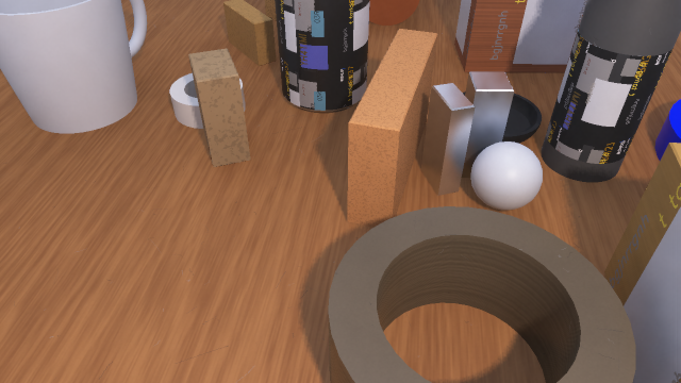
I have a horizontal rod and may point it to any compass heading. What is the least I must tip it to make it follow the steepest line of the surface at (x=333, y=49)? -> 90 degrees.
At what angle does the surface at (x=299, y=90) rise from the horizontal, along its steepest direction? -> 90 degrees.
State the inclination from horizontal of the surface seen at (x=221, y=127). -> 90 degrees.
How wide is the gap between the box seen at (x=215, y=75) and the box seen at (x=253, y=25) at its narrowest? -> 9.7 centimeters.
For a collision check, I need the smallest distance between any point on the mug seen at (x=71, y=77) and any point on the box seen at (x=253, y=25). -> 6.9 centimeters.
